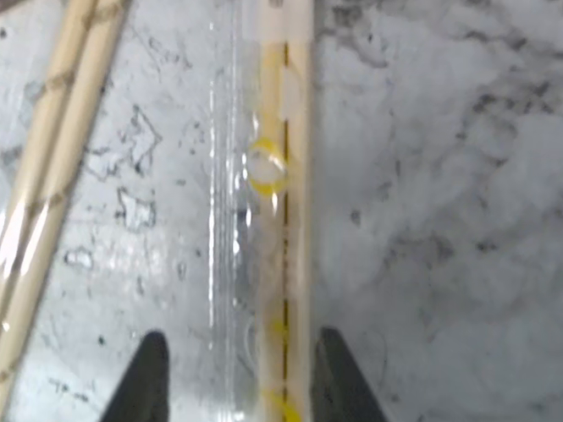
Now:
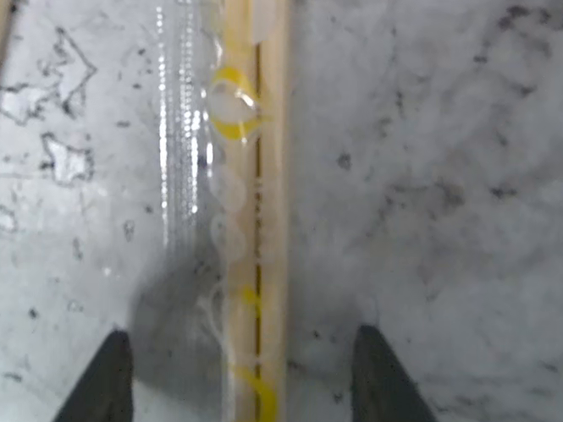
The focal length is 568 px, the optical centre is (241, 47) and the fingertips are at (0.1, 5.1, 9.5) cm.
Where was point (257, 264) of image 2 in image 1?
[285, 300]
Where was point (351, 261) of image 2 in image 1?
[363, 303]
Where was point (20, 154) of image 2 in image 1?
[100, 204]
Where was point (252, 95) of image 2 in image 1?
[281, 159]
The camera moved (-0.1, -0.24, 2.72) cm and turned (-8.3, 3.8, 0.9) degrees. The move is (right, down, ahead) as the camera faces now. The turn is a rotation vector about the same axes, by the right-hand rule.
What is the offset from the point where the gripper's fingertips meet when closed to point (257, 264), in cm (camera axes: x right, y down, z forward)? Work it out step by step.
Same point in image 1: (285, 300)
Lens distortion: small, but non-square pixels can throw off triangulation
Depth ≈ 9.3 cm
Right of the camera ≈ 0.3 cm
Down from the camera ≈ 3.3 cm
Offset = (right, down, depth) − fingertips = (0.3, 3.3, 9.3) − (0.1, 5.1, 9.5) = (0.2, -1.8, -0.2) cm
Is that point where the fingertips would close? maybe
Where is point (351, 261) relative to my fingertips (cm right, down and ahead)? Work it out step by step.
Same point in image 1: (363, 303)
Lens distortion: small, but non-square pixels can throw off triangulation
Depth ≈ 9.4 cm
Right of the camera ≈ 1.8 cm
Down from the camera ≈ 3.3 cm
Offset = (right, down, depth) − fingertips = (1.8, 3.3, 9.4) − (0.1, 5.1, 9.5) = (1.7, -1.8, -0.1) cm
Is that point where the fingertips would close? maybe
